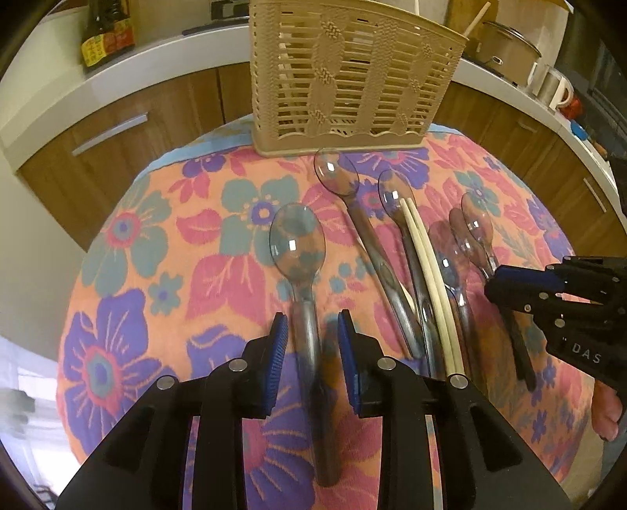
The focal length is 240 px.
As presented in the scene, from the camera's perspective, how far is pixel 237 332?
126mm

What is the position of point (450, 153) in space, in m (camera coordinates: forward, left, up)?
(0.241, -0.169, 0.131)

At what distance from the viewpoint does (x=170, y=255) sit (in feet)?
0.469

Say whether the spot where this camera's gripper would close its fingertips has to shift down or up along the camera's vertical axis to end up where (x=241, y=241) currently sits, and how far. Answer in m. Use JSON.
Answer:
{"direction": "up", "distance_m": 0.047}

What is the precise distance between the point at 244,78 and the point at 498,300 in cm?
37.0

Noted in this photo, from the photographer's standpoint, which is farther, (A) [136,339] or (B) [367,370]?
(A) [136,339]

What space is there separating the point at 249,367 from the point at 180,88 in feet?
1.095

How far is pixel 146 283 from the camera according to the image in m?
0.131

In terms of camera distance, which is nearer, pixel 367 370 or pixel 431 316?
pixel 367 370

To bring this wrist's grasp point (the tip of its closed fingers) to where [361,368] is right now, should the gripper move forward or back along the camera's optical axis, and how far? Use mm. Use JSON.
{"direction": "back", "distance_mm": 52}

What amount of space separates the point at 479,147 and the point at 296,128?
0.930 feet

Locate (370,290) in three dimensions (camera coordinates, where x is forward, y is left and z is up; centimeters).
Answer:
(14.6, -3.6, -1.9)

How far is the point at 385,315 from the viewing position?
0.139m

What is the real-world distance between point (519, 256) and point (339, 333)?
208 mm

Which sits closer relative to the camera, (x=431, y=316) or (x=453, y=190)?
(x=431, y=316)

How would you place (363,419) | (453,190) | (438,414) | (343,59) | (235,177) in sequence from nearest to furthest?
(438,414) < (363,419) < (343,59) < (235,177) < (453,190)

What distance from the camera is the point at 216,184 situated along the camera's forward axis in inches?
6.98

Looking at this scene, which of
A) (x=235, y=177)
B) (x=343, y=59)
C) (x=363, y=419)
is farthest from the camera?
(x=235, y=177)

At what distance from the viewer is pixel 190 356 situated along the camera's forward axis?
0.115 meters

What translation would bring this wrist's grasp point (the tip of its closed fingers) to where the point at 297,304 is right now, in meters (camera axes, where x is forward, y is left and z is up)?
(0.005, 0.009, 0.010)

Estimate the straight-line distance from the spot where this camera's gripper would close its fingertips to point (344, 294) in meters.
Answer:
0.027

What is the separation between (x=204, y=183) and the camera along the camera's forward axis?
6.97 inches

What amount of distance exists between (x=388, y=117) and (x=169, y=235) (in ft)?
0.694

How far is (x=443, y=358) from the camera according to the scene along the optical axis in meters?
0.122

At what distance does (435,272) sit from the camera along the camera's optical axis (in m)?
0.144

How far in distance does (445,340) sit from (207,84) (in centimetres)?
37.1

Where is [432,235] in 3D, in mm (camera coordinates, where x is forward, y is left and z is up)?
(173, -94, 19)
